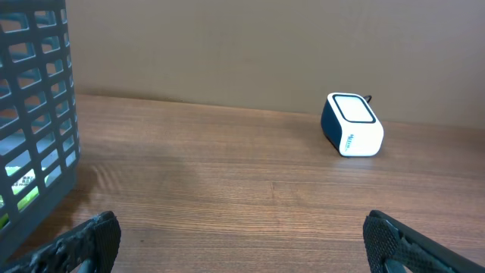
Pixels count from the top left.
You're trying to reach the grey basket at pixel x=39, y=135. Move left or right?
The side of the gripper that the grey basket at pixel x=39, y=135 is on is the left.
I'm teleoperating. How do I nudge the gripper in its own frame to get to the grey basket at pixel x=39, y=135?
The TCP reaches the grey basket at pixel x=39, y=135 after a tool-frame translation of 20.9 cm left, 3.6 cm down and 15.4 cm forward.
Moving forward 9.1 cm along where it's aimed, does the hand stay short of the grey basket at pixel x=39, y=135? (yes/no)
yes
